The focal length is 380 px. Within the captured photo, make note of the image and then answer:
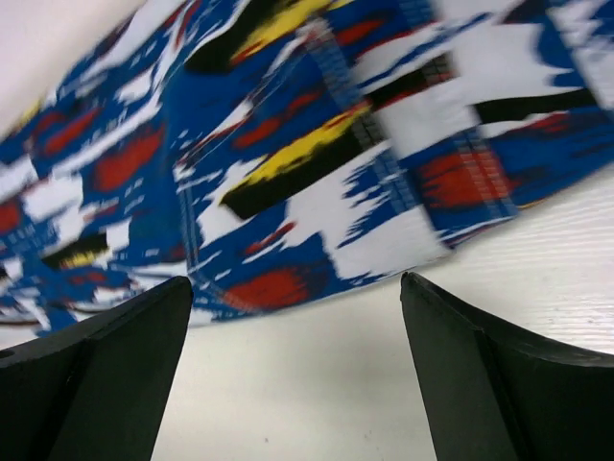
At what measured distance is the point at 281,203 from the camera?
20.8 centimetres

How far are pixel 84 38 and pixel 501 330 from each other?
391 mm

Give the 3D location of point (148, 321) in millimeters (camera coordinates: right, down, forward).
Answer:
(-46, 25, 109)

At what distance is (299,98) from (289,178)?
4.1 centimetres

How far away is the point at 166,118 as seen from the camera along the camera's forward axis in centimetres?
24.0

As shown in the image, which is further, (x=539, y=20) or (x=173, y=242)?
(x=173, y=242)

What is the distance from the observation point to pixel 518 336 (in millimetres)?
82

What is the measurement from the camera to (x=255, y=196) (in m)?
0.214

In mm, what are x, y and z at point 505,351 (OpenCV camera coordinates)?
(38, 23, 73)

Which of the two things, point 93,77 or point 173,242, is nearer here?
point 173,242

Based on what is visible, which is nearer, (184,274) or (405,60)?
(405,60)

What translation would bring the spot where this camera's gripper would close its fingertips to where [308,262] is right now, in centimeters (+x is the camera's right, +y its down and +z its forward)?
(0.5, -0.3, 6.6)

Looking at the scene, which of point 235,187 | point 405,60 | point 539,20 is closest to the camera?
point 539,20

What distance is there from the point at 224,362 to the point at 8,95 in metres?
0.366

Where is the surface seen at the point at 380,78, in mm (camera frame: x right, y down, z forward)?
(31, -68, 165)

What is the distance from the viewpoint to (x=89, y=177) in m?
0.317

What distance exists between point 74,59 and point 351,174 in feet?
1.004

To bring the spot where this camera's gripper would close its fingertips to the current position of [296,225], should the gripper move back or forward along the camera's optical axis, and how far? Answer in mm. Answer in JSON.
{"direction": "forward", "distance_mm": 61}

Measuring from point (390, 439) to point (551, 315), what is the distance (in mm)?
128

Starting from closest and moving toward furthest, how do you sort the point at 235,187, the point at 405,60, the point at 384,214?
1. the point at 405,60
2. the point at 384,214
3. the point at 235,187

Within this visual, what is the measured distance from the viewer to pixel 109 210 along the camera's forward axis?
0.298 metres

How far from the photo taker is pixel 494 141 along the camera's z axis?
0.155m

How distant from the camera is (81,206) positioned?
32.3 cm

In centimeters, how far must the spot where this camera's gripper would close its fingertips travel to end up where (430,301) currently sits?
5.5

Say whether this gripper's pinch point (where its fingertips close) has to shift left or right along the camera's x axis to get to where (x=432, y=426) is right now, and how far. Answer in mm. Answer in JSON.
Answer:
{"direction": "right", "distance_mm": 42}

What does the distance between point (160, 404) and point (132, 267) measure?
19.7 centimetres

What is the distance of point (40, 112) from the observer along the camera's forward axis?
364mm
